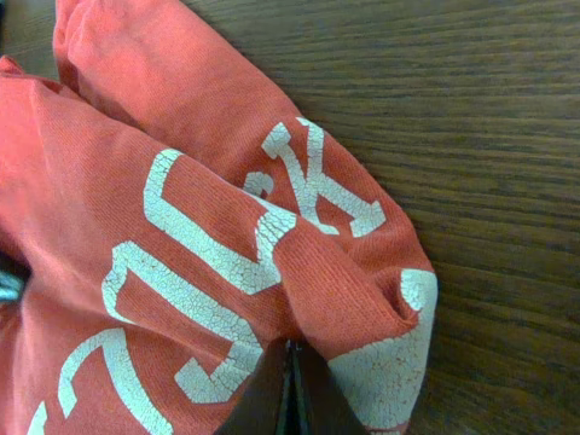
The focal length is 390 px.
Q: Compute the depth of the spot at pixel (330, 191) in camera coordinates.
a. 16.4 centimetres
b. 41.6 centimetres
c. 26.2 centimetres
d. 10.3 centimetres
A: d
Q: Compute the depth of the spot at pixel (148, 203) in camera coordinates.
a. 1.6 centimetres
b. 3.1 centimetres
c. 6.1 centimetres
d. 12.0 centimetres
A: d
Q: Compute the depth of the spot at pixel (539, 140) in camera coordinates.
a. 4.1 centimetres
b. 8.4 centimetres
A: b
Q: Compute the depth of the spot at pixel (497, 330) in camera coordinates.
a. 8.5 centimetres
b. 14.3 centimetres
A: a
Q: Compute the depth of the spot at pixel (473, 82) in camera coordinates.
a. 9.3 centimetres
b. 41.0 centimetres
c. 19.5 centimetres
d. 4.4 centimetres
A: a
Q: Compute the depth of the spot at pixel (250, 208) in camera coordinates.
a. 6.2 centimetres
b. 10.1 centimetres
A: b
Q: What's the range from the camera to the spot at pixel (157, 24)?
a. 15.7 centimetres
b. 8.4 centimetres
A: a
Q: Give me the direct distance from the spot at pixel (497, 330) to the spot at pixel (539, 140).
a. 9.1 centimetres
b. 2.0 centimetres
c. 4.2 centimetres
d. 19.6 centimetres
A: c
